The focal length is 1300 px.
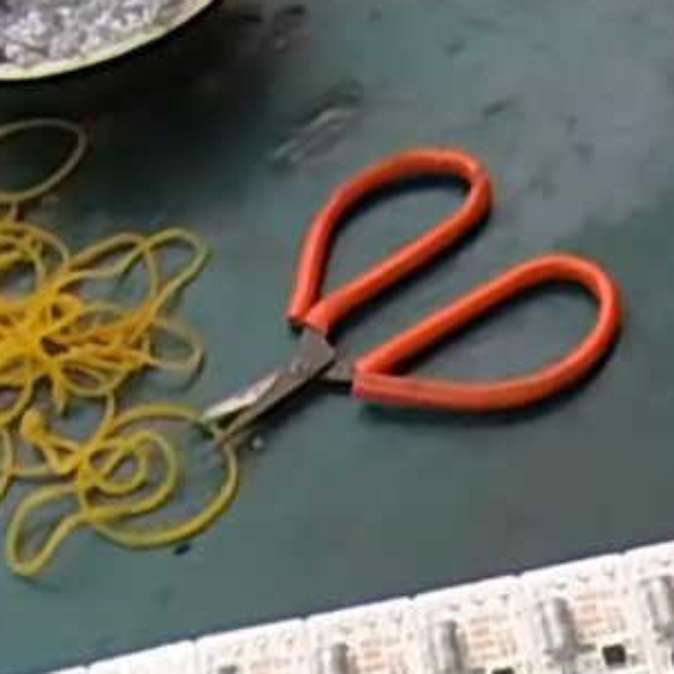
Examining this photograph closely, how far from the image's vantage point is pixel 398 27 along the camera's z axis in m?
0.434

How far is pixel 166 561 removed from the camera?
32.7 cm

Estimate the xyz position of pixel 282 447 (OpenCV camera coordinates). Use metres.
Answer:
(-0.014, 0.029, 0.341)

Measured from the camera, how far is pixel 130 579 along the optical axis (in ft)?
1.069

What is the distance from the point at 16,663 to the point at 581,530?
0.450 feet

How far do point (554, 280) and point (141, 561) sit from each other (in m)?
0.133

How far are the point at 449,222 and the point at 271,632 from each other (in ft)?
0.423

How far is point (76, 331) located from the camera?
36.9 cm

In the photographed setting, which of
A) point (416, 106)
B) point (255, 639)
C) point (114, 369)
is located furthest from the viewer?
point (416, 106)

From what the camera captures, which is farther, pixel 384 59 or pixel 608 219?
pixel 384 59

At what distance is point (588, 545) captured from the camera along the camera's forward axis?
0.310 m

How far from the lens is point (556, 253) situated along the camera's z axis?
36.1 cm

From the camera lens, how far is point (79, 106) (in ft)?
1.398

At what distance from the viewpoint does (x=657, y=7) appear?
41.6 cm

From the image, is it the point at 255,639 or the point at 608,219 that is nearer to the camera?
the point at 255,639

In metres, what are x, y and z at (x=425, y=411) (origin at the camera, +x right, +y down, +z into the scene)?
(0.023, 0.019, 0.338)

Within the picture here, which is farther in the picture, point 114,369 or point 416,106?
point 416,106

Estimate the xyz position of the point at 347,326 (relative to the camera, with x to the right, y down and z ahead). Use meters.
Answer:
(0.003, -0.003, 0.364)

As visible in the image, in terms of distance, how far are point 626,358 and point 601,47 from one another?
0.120 metres

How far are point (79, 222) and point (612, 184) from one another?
161mm

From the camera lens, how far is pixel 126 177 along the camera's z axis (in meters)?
0.409

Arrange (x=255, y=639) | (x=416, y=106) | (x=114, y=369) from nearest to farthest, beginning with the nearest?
(x=255, y=639) → (x=114, y=369) → (x=416, y=106)

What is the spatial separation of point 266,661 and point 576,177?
17.1 cm
